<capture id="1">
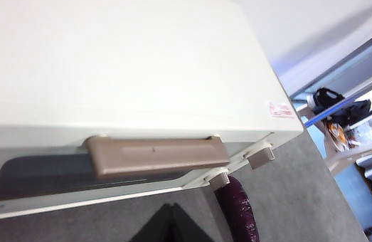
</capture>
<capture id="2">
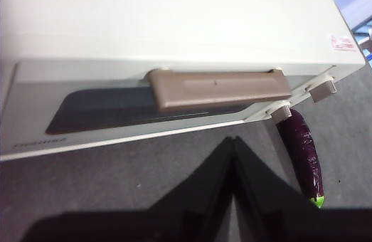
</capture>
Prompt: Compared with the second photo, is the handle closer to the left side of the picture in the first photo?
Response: Yes.

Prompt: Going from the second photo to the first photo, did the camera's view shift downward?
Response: No.

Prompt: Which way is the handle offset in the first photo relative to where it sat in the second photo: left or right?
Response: Left.

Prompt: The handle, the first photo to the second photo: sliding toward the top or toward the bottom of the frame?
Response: Toward the top.

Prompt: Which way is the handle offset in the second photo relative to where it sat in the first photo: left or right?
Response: Right.

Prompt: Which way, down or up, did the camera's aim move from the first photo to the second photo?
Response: Down.

